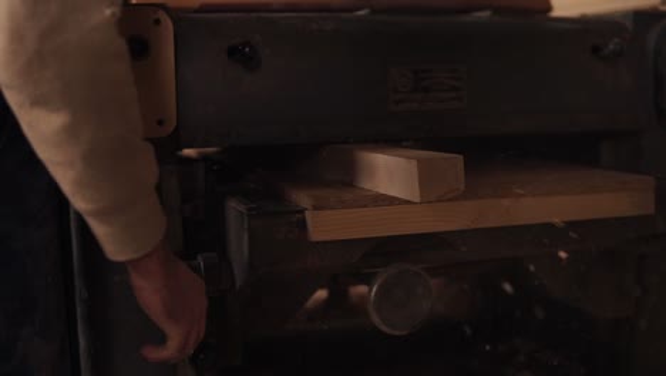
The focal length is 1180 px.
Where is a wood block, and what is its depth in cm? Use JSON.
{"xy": [477, 201], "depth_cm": 145.9}
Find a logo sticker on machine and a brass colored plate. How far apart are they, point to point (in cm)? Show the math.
Logo sticker on machine: pixel (427, 89), depth ≈ 157.7 cm
Brass colored plate: pixel (152, 66), depth ≈ 145.7 cm
Gap across the image ≈ 34.9 cm
Depth gap = 157.7 - 145.7 = 12.0 cm
Straight-line distance = √(gap across the image² + depth gap²) = √(34.9² + 12.0²) = 36.9 cm
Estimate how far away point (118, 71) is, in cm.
130.2
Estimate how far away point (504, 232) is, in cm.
151.8
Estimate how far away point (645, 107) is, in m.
1.69
